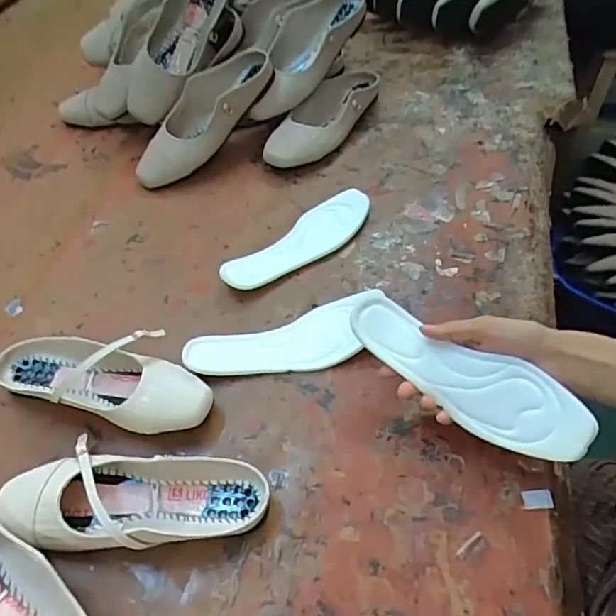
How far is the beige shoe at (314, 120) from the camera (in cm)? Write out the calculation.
Edge pixels: (370, 71), (274, 167)
Actual size across the view ~ 20.4 cm
Size in the image = sqrt((370 - 274)**2 + (167 - 71)**2) = 136 px
Focal length ~ 530 px
Depth = focal length * actual size / size in the image = 530 * 20.4 / 136 = 79.5 cm
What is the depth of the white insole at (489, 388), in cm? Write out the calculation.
Edge pixels: (350, 321), (597, 435)
Actual size across the view ~ 23.7 cm
Size in the image = sqrt((597 - 350)**2 + (435 - 321)**2) = 272 px
Depth = focal length * actual size / size in the image = 530 * 23.7 / 272 = 46.2 cm
